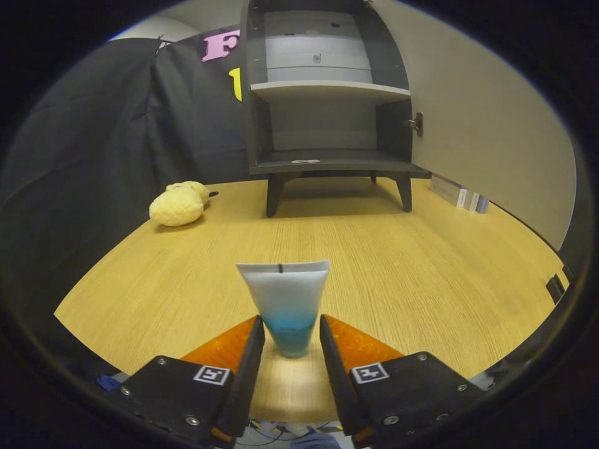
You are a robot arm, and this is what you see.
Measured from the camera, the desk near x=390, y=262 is 27.0 cm away.
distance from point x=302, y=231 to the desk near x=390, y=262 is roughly 16.5 cm
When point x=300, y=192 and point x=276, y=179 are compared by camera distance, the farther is point x=300, y=192.
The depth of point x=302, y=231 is 36.6 cm.
